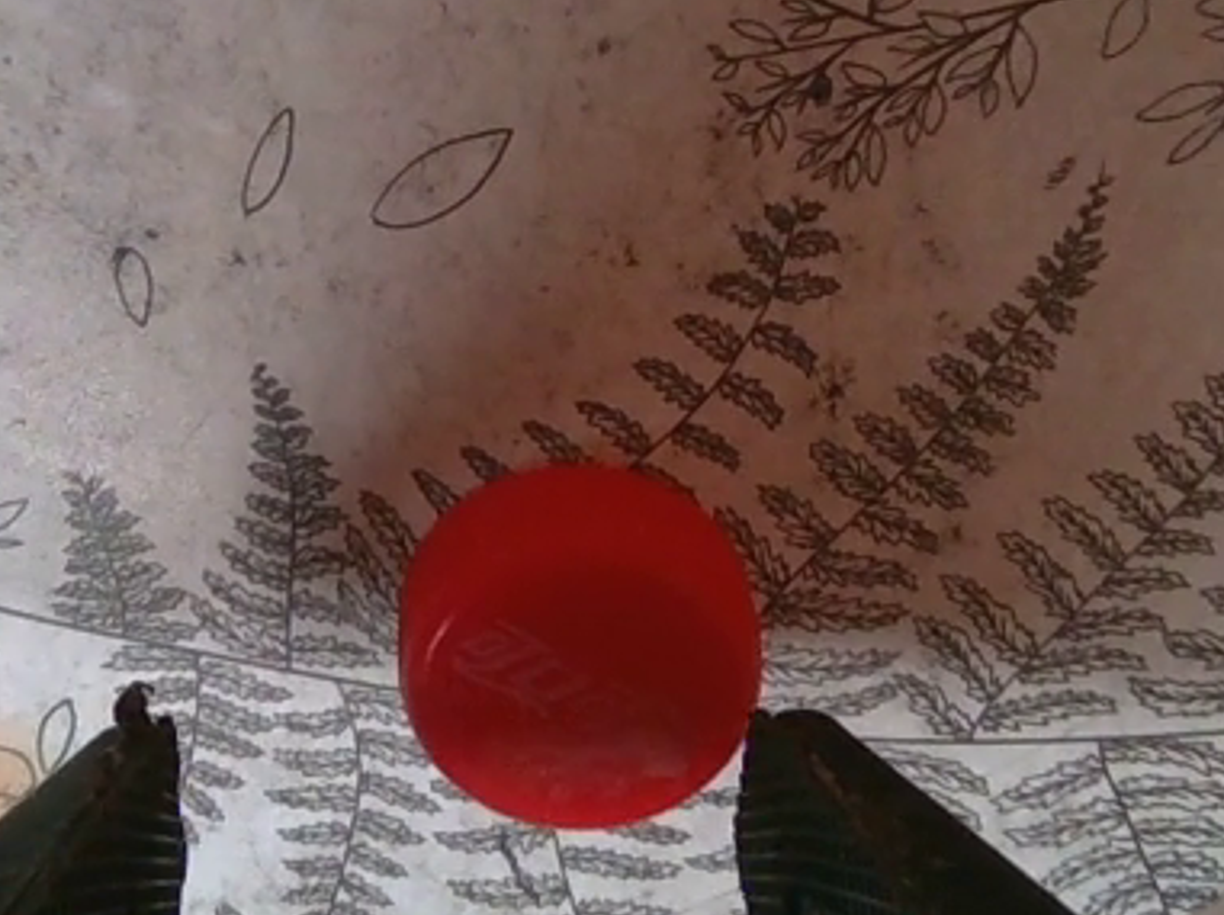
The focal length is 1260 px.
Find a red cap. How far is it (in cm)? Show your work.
Position in the image: (579, 650)
Edges: (581, 467), (581, 826)
Size in the image = 826 - 467 = 359 px
True size ≈ 3.0 cm
Distance from the camera = focal length * true size / size in the image = 1260 * 3.0 / 359 = 10.5 cm
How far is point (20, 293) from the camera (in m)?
0.102
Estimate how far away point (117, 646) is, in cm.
11.3
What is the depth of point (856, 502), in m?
0.105
